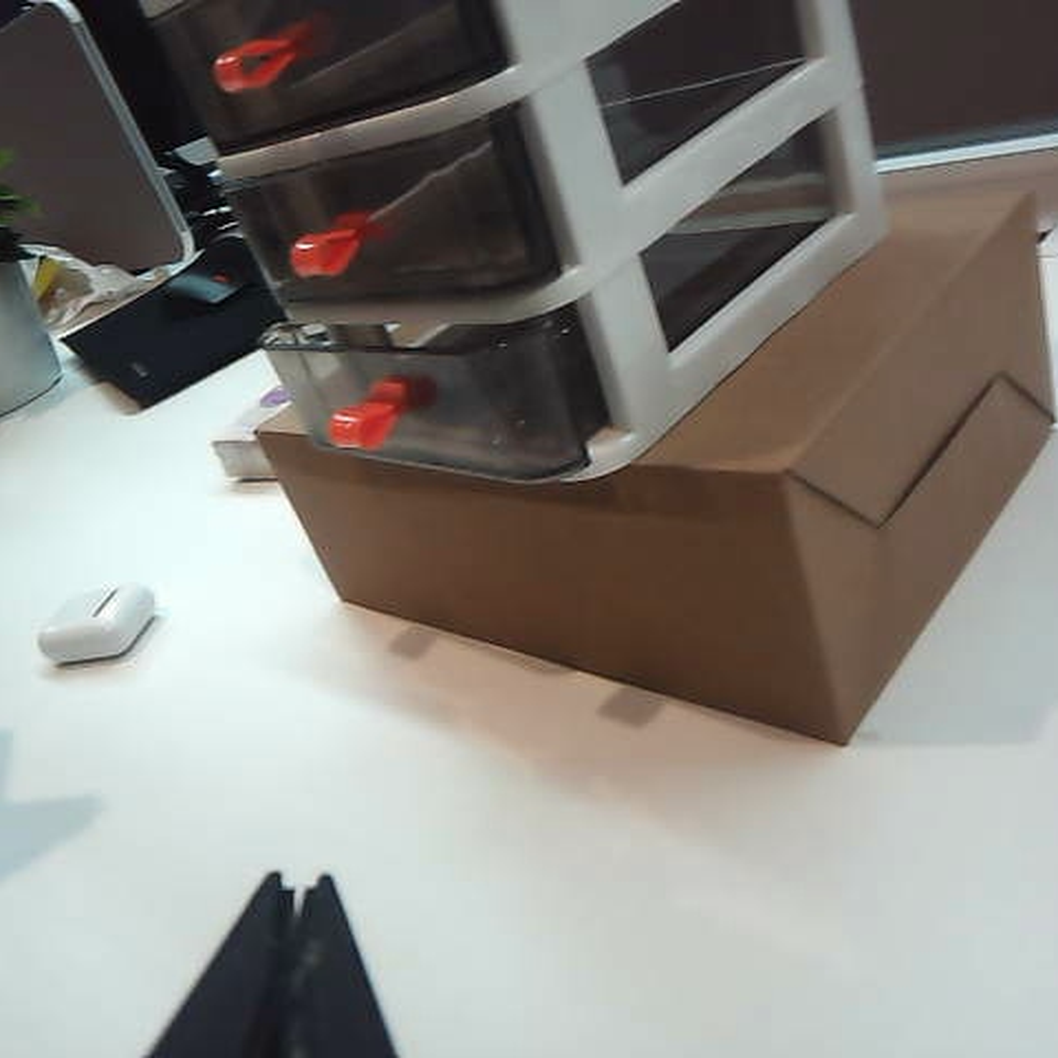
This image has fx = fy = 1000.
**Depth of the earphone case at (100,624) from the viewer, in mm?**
Around 491mm.

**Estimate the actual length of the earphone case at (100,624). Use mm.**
Around 58mm.

